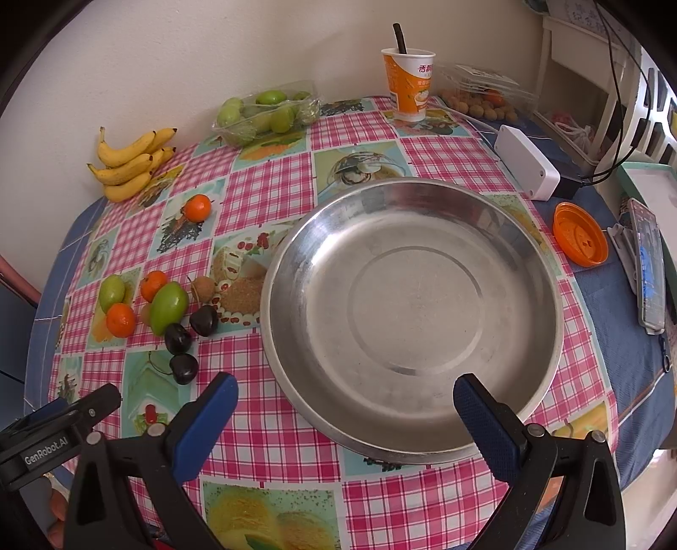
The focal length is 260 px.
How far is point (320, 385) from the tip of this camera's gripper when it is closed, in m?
0.055

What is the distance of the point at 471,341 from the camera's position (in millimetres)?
182

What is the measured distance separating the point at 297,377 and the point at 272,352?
23 mm

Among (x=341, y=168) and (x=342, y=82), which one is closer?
(x=341, y=168)

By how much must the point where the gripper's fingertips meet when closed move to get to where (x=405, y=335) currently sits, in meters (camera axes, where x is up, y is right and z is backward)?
(0.008, 0.046, -0.063)

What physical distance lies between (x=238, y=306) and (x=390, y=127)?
0.327 meters

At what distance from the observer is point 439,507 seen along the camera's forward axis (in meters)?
0.127

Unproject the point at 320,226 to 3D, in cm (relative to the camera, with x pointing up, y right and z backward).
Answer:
(6.2, -2.0, -22.0)

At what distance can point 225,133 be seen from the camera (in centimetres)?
32.3

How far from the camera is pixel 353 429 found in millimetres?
144

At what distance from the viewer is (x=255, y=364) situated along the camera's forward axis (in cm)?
19.7

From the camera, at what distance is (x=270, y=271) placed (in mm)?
195

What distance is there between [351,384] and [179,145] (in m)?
0.585

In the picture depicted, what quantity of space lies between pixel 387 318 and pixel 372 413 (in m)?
0.074

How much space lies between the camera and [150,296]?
21.9cm

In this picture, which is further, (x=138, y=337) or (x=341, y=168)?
(x=341, y=168)

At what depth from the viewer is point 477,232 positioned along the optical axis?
8.43 inches

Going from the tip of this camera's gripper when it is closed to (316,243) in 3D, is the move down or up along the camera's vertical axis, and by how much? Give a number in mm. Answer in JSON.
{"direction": "up", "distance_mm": 83}

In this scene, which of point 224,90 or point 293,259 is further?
point 224,90

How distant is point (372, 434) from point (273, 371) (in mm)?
75

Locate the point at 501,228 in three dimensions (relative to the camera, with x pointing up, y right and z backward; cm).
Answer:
(6.2, 14.1, -19.7)

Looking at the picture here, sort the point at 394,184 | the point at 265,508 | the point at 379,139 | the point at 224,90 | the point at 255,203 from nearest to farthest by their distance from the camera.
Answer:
the point at 265,508 → the point at 394,184 → the point at 255,203 → the point at 379,139 → the point at 224,90

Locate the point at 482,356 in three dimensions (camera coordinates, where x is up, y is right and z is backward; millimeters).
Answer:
(-45, 106, -175)

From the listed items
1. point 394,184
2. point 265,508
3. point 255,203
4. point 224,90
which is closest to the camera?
point 265,508

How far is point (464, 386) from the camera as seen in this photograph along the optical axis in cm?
9.3

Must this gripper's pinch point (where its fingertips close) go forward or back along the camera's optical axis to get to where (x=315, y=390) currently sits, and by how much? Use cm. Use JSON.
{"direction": "forward", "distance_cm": 3.7}

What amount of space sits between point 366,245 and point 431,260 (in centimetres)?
6.0
